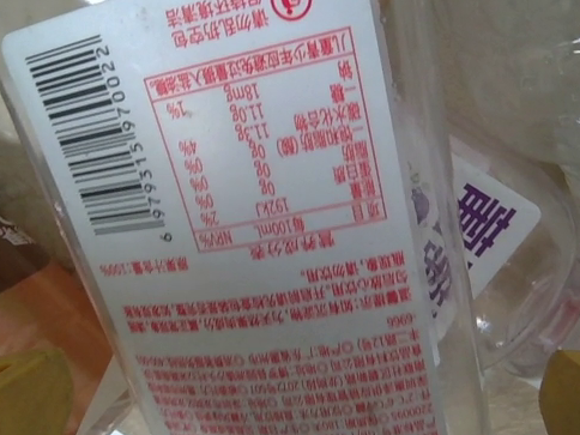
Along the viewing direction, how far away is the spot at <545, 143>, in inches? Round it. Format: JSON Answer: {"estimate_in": 4}
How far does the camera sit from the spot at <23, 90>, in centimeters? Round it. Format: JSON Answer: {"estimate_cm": 7}
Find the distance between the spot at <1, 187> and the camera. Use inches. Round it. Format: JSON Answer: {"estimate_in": 6}
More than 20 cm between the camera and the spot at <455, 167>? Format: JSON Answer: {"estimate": false}
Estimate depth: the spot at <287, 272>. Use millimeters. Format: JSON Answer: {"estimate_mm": 67}
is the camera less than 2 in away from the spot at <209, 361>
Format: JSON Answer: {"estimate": false}
